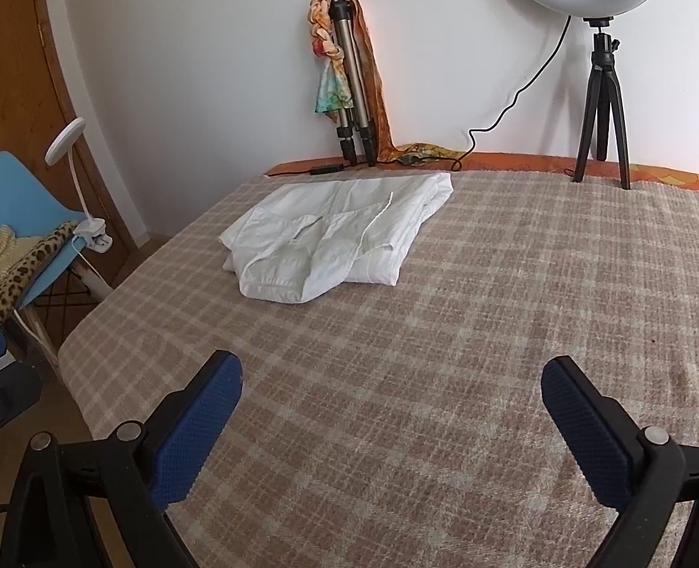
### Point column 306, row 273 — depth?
0.369 m

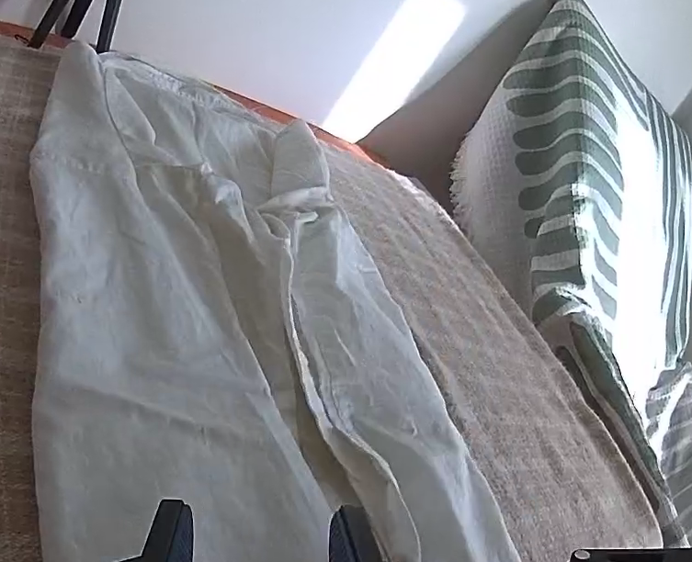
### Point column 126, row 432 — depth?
0.184 m

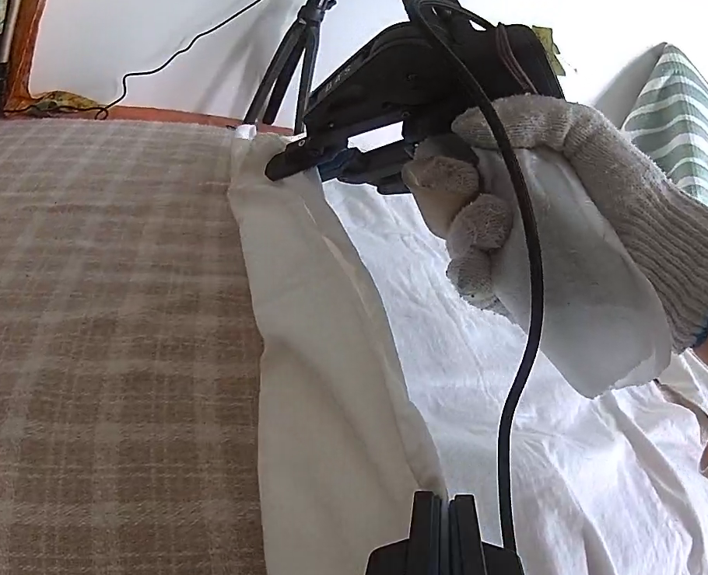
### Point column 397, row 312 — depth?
0.324 m

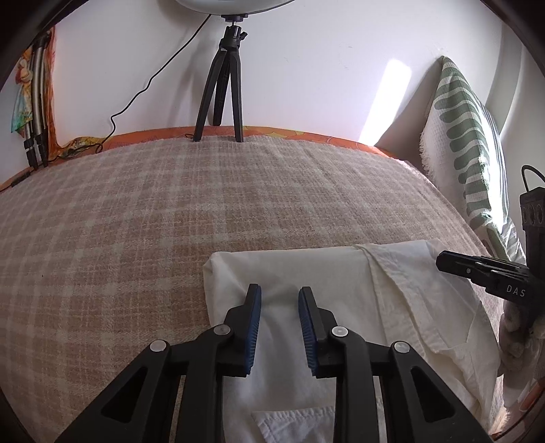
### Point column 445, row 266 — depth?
0.163 m

